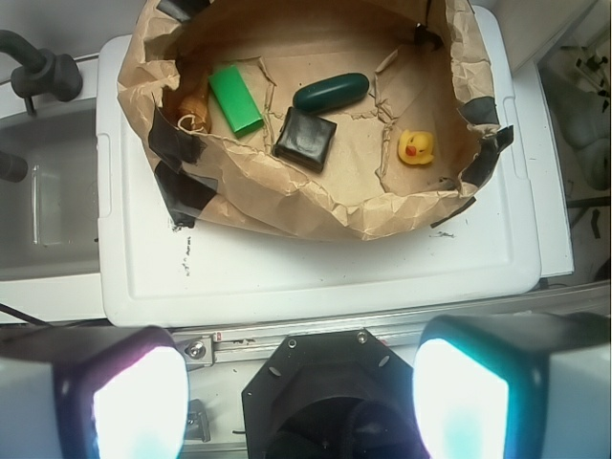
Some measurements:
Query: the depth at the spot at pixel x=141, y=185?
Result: 30.2 cm.
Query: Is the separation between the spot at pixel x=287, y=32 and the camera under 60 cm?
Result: Yes.
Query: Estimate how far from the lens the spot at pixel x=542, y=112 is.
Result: 30.5 cm.
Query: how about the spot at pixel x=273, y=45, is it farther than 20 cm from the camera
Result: Yes.
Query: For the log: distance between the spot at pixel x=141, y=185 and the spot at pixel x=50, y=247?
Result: 12.7 cm.
